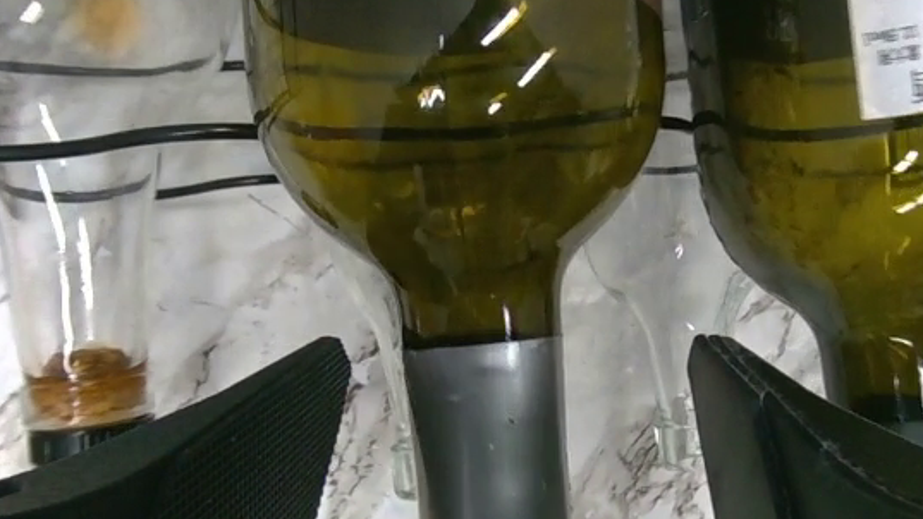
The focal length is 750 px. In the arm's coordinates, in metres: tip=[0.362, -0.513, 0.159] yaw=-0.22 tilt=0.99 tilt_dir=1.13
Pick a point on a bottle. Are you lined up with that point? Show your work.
Bottle: pixel (877, 102)
Where the gripper would land if lowered vertically: (517, 352)
Gap right in the picture ≈ 0.054 m
Gap up in the picture ≈ 0.045 m
Picture right, in the arm's axes = (cos(yaw), sin(yaw)) = (cos(-0.22), sin(-0.22)) = (0.976, -0.218)
Picture up, in the arm's axes = (-sin(yaw), cos(yaw)) = (0.218, 0.976)
Move = gap right × picture right + gap up × picture up = 0.054 × (0.976, -0.218) + 0.045 × (0.218, 0.976) = (0.063, 0.032) m
Goal = tip + move = (0.362, -0.513) + (0.063, 0.032) = (0.425, -0.481) m
Distance to move = √(0.063² + 0.032²) = 0.071 m
Lined up (within 0.02 m)? 0.071 ≥ 0.02, so no
